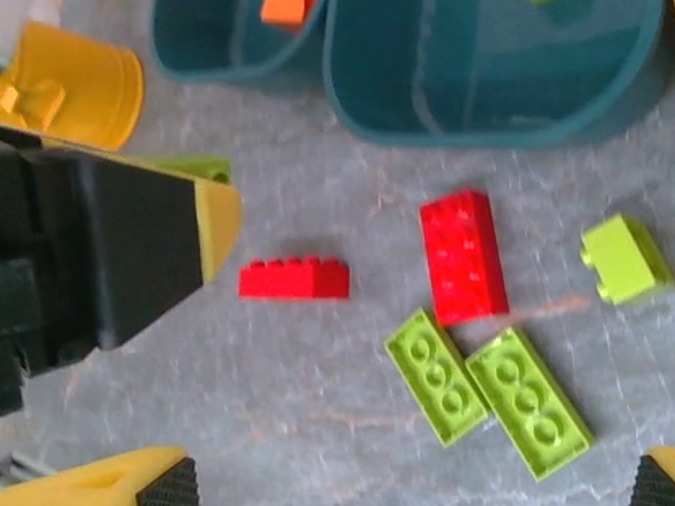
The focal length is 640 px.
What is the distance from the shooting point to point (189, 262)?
0.697 ft

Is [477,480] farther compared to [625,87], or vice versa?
[477,480]

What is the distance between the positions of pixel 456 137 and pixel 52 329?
16.3cm

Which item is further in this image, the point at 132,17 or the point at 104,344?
the point at 132,17

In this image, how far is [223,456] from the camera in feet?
1.471

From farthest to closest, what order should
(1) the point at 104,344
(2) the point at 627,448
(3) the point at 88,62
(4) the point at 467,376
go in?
1. (3) the point at 88,62
2. (4) the point at 467,376
3. (2) the point at 627,448
4. (1) the point at 104,344

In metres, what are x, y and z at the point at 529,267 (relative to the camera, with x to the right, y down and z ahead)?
(0.094, 0.007, 0.305)

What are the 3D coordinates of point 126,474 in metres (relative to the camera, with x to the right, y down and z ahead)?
(-0.026, 0.028, 0.084)

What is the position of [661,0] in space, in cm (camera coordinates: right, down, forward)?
(11.3, -8.8, 20.8)

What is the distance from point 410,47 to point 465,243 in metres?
0.125

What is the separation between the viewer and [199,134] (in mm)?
498

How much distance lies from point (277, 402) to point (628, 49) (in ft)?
0.955

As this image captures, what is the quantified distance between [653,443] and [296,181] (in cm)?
26.1

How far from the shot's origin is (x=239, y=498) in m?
0.433

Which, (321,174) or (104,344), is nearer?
(104,344)

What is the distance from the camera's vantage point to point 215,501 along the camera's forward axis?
1.476 feet

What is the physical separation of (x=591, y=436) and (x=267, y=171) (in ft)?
0.884

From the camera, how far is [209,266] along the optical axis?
21.9 centimetres

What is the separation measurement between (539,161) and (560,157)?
11 mm

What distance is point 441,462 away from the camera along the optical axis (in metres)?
0.331

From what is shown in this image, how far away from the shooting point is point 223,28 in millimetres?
466

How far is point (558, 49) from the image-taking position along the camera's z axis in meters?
0.299

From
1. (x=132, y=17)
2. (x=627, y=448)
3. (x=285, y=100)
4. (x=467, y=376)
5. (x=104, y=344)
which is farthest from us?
(x=132, y=17)
